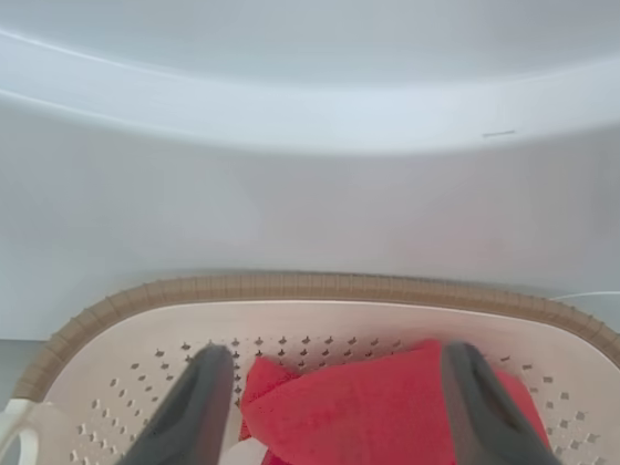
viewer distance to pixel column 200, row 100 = 203 mm.
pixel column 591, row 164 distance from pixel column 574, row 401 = 113 mm.
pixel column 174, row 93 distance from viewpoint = 201 mm.
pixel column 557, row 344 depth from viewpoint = 249 mm.
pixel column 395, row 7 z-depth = 182 mm.
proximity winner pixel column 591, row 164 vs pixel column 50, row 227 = Pixel column 591, row 164.
